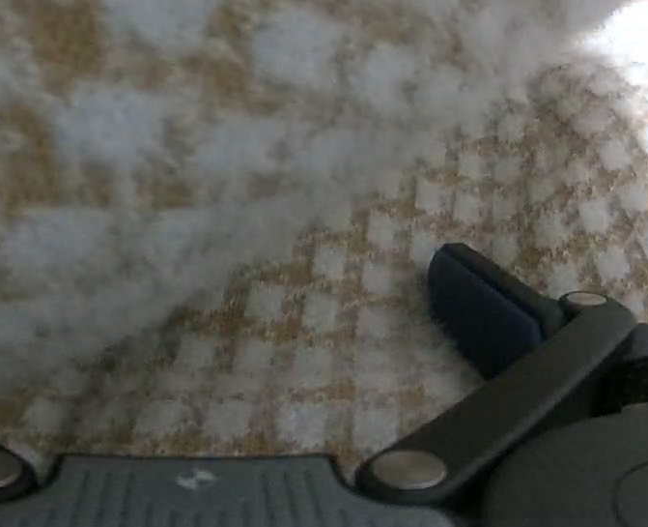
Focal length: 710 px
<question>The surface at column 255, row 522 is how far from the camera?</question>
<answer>5.6 centimeters</answer>
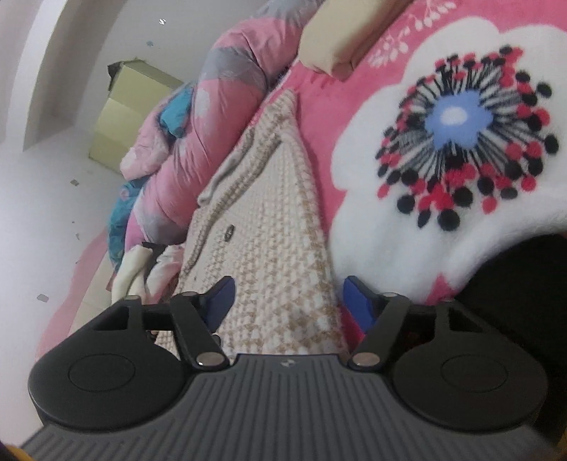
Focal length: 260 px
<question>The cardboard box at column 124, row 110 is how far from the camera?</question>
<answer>201.0 centimeters</answer>
